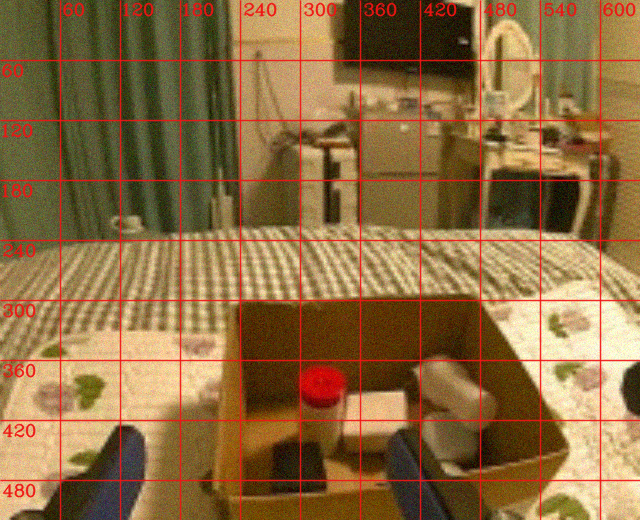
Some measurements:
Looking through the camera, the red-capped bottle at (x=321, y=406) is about 316 mm away.
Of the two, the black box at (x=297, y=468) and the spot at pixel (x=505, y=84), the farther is the spot at pixel (x=505, y=84).
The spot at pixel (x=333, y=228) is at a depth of 720 mm.
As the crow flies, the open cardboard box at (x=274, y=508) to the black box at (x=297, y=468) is 79 mm.
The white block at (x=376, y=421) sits 347 mm from the camera.
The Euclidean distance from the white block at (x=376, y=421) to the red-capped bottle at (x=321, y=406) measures 60 mm.
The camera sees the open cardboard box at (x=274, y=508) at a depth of 201 mm.
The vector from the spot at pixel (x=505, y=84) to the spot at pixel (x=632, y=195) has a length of 973 mm.
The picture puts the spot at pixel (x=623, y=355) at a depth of 448 mm.
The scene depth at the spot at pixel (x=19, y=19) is 1431 mm.
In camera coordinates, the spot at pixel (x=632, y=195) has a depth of 2139 mm.
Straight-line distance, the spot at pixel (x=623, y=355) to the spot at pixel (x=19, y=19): 2269 mm.
